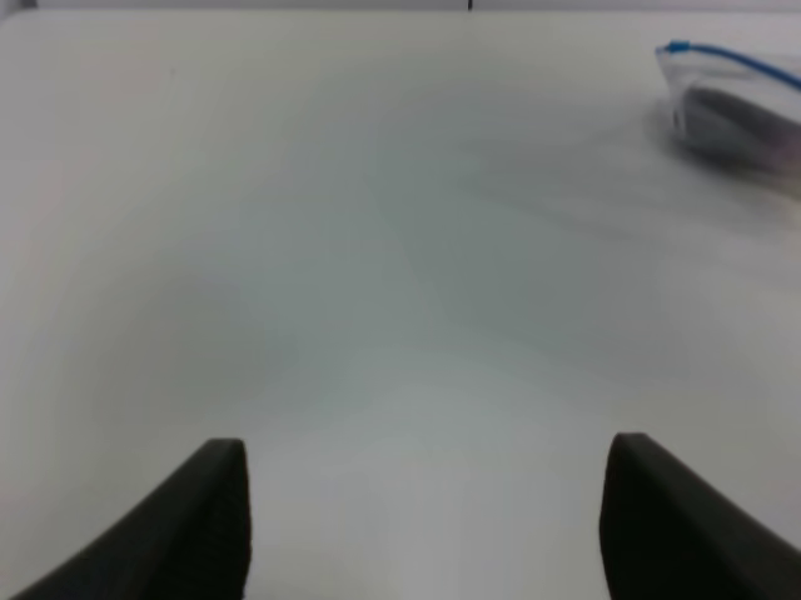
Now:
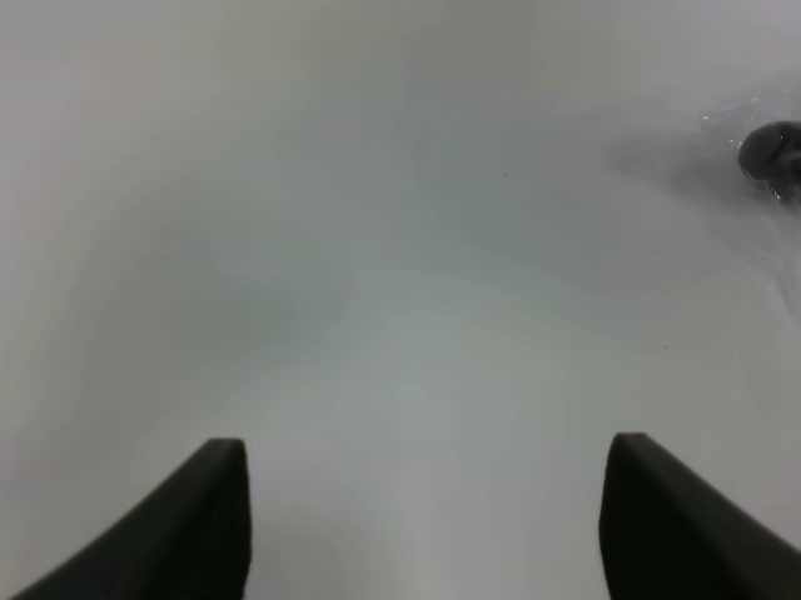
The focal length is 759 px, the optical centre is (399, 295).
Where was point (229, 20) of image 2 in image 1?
[249, 119]
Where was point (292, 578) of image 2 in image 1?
out of view
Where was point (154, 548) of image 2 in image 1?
on the gripper
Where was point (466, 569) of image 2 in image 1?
out of view
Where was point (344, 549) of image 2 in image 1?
out of view
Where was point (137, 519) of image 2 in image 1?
on the gripper
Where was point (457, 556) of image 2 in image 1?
out of view
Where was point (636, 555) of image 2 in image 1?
on the gripper
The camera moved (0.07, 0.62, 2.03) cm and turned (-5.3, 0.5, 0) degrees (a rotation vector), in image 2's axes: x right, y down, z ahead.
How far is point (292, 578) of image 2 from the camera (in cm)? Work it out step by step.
Same point in image 1: out of view, so can't triangulate
Depth ≈ 34.9 cm
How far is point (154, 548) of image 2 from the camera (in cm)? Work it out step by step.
Same point in image 1: it moves with the camera, so can't triangulate
Depth ≈ 8.4 cm
